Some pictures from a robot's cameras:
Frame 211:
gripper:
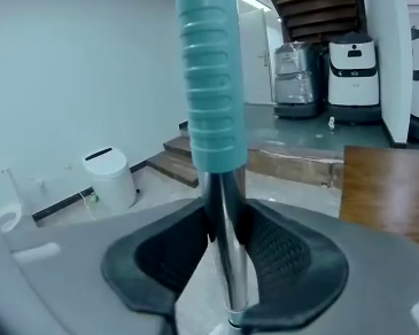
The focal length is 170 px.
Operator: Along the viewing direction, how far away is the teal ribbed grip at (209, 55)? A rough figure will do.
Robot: 6 centimetres
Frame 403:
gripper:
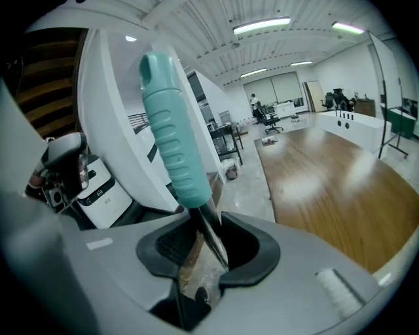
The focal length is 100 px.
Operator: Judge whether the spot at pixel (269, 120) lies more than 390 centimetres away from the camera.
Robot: no
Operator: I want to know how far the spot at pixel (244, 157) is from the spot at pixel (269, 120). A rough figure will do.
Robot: 182 centimetres
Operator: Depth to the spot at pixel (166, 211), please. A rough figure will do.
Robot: 97 centimetres
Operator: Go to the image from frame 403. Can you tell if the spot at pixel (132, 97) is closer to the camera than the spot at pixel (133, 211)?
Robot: no
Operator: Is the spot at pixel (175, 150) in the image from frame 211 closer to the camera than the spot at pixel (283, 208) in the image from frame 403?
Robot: no
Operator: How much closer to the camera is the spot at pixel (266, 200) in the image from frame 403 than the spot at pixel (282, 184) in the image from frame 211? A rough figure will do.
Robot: 51 centimetres
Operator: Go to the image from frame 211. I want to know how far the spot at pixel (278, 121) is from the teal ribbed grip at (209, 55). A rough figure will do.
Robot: 246 centimetres
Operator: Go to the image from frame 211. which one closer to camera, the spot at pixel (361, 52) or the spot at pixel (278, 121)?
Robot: the spot at pixel (361, 52)
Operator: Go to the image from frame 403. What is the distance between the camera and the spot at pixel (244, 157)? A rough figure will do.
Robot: 223 centimetres
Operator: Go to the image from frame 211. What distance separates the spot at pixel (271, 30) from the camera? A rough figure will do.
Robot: 257 centimetres
